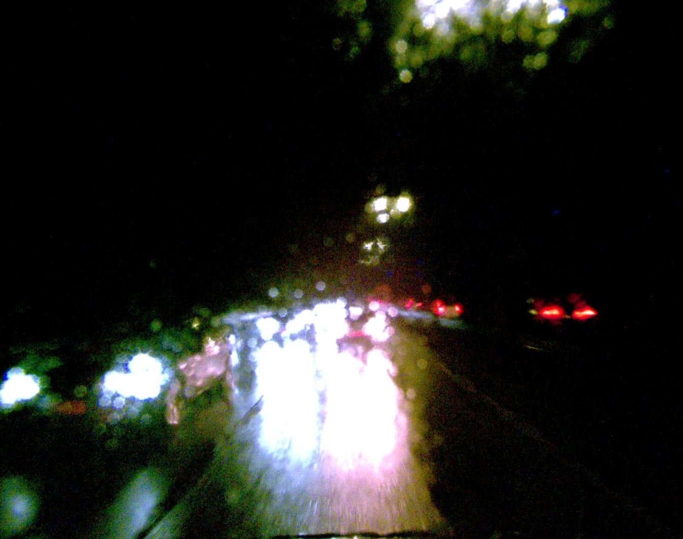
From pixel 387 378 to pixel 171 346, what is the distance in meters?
4.69

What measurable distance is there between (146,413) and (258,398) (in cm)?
300

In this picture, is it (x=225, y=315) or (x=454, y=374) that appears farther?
(x=225, y=315)

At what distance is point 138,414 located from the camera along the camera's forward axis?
5064 millimetres

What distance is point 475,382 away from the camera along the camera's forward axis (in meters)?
8.54

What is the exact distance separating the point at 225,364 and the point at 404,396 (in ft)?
11.5

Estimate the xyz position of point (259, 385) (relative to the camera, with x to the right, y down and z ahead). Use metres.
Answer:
(-1.70, 2.40, 9.27)

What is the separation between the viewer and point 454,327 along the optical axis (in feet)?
51.4

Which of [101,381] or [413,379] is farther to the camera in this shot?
[413,379]

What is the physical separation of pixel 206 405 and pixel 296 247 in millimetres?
57397

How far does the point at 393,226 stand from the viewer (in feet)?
136

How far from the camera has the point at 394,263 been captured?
41290 mm

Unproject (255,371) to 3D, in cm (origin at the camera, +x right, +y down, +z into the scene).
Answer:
(-217, 255, 1127)

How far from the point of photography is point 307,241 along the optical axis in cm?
6442

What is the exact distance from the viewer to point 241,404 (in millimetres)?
7579

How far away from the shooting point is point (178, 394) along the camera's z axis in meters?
5.96

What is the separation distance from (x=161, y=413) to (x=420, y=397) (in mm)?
4130

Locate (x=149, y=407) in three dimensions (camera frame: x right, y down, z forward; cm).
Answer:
(-231, 166, 536)

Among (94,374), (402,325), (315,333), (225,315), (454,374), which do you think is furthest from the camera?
(225,315)

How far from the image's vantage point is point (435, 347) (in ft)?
46.2

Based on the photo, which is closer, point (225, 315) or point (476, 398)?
point (476, 398)

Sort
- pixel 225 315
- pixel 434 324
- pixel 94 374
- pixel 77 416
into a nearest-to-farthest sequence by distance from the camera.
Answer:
1. pixel 77 416
2. pixel 94 374
3. pixel 434 324
4. pixel 225 315

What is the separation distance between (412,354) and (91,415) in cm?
977
